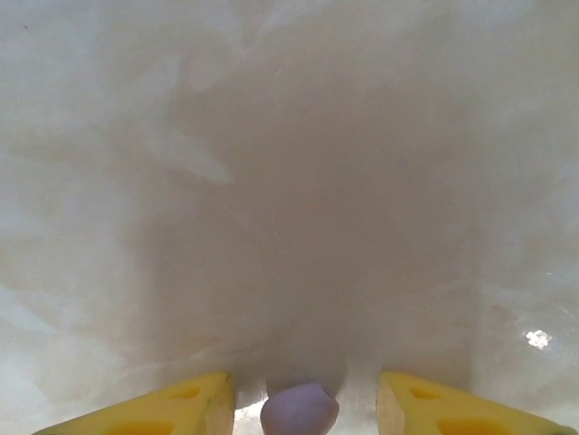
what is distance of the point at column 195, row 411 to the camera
7.1 cm
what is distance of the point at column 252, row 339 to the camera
9.1 cm
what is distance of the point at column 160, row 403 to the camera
7.5 cm
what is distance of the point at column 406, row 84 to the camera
7.8 cm
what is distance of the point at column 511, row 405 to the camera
9.0 cm
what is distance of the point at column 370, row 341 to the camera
8.9 cm
